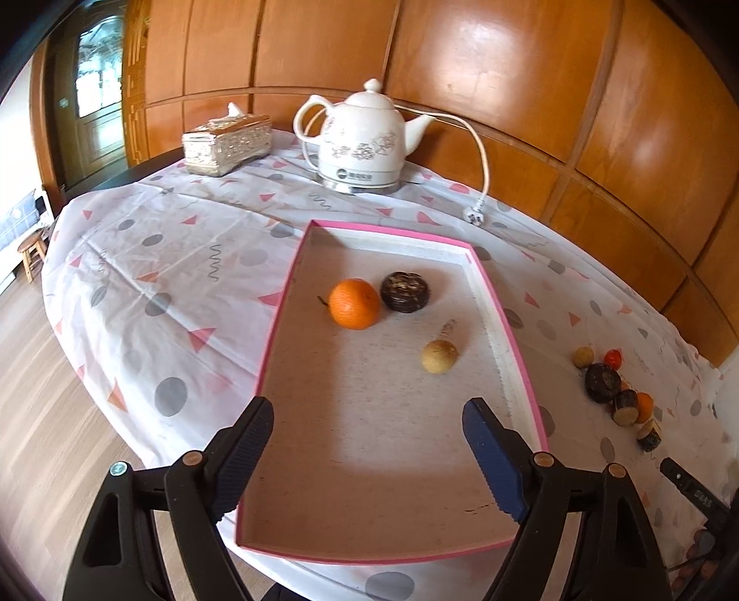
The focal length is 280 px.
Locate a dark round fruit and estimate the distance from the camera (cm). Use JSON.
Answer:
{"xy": [405, 291], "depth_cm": 24.0}

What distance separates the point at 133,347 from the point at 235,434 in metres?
0.190

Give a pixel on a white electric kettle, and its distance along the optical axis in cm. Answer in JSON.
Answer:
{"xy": [364, 138], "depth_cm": 36.2}

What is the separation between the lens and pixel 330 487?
0.483 feet

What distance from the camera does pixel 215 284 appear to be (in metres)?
0.247

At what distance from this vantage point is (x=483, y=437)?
3.59 inches

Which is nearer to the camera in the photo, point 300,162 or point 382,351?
point 382,351

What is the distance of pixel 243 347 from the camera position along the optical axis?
0.205 m

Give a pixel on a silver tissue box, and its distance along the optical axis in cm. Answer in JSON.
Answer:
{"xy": [227, 143], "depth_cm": 40.8}

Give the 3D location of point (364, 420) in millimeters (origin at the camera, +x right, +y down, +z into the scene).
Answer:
(-2, 65, 181)

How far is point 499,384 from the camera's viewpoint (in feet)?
0.708

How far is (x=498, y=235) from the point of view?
414mm

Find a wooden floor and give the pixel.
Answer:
[41, 416]

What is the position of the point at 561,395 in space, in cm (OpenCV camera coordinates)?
(19.0, 7.2, 22.4)

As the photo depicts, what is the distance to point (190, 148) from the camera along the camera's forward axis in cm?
40.2

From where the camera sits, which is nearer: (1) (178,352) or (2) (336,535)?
(2) (336,535)

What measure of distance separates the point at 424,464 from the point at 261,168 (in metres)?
0.547

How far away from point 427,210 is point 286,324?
0.274 metres

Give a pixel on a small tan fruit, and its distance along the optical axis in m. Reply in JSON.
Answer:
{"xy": [439, 356], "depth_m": 0.201}

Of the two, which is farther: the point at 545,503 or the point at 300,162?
the point at 300,162

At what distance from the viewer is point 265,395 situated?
173mm

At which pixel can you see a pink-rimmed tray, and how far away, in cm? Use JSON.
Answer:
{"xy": [287, 315], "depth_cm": 21.8}

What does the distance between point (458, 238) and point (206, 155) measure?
0.475 m
